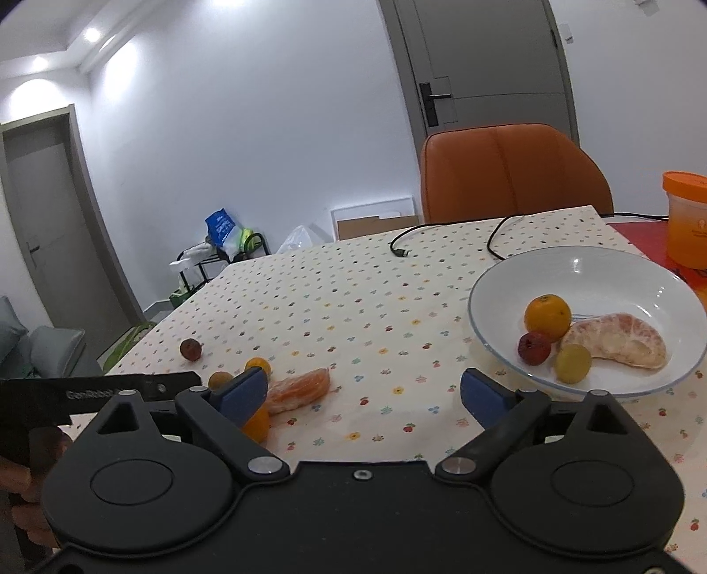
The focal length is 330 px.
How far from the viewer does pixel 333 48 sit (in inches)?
54.16

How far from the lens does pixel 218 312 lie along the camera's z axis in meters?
0.440

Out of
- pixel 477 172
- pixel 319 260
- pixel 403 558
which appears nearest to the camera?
pixel 403 558

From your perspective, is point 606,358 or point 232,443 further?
point 606,358

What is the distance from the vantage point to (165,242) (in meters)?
2.171

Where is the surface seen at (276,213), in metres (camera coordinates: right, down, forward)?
(-0.521, -0.474, 1.898)

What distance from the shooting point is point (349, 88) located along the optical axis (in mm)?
1476

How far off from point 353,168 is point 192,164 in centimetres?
108.2

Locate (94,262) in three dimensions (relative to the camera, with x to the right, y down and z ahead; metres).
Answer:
(-2.203, -0.249, 2.033)

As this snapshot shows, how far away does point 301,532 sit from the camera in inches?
1.58

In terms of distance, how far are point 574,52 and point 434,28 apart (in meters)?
0.708

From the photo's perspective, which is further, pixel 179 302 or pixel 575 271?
pixel 179 302

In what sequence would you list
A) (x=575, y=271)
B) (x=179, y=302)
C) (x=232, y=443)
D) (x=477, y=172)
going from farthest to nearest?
(x=179, y=302) > (x=477, y=172) > (x=575, y=271) > (x=232, y=443)

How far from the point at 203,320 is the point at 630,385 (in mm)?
487

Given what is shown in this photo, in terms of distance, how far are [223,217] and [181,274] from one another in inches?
20.39

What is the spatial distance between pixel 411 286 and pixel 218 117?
1.906 meters

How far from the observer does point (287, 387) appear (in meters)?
0.235

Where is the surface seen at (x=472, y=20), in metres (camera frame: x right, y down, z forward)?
(0.543, -1.356, 1.162)

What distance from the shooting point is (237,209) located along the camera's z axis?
1.934m

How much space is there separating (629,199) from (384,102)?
1249 millimetres

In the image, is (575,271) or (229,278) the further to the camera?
(229,278)

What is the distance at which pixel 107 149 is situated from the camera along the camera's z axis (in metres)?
1.870

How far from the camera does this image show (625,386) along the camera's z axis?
0.163 metres
